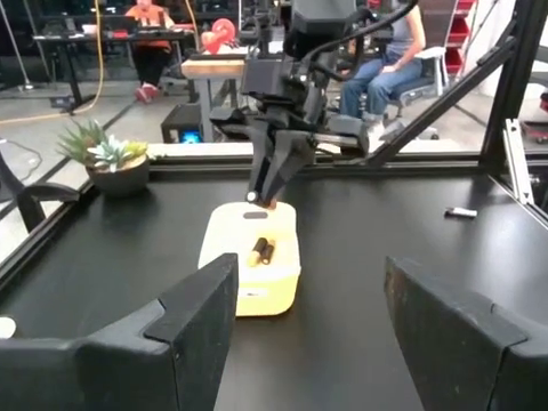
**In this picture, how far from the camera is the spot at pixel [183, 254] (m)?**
0.502 metres.

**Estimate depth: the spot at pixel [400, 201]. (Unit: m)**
0.615 metres.

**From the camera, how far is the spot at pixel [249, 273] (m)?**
0.443 metres.

